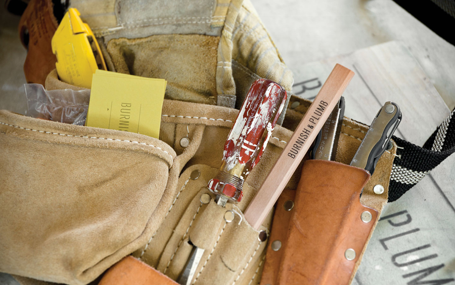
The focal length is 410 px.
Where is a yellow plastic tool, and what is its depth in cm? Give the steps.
Position in the image: (76, 50)
Opposite edges: (68, 9), (84, 87)
Size in the image = sqrt((84 - 68)**2 + (87 - 9)**2) = 80 px
Physical size ~ 7.3 cm
Distance from the camera = focal length * physical size / size in the image = 410 * 7.3 / 80 = 37.4 cm
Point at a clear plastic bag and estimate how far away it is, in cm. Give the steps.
Position in the image: (57, 104)
Opposite edges: (27, 98), (87, 109)
Size in the image = sqrt((87 - 27)**2 + (109 - 98)**2) = 61 px
Physical size ~ 5.5 cm
Distance from the camera = focal length * physical size / size in the image = 410 * 5.5 / 61 = 37.0 cm
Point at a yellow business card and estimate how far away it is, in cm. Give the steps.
Position in the image: (126, 103)
Opposite edges: (90, 97), (160, 109)
Size in the image = sqrt((160 - 90)**2 + (109 - 97)**2) = 71 px
Physical size ~ 5.9 cm
Distance from the camera = focal length * physical size / size in the image = 410 * 5.9 / 71 = 34.1 cm
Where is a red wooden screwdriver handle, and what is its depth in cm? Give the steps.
Position in the image: (248, 137)
Opposite edges: (223, 194), (273, 82)
Size in the image = sqrt((273 - 223)**2 + (194 - 82)**2) = 123 px
Physical size ~ 9.2 cm
Distance from the camera = focal length * physical size / size in the image = 410 * 9.2 / 123 = 30.7 cm
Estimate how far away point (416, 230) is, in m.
0.396
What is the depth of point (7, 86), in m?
0.493
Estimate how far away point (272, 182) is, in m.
0.310
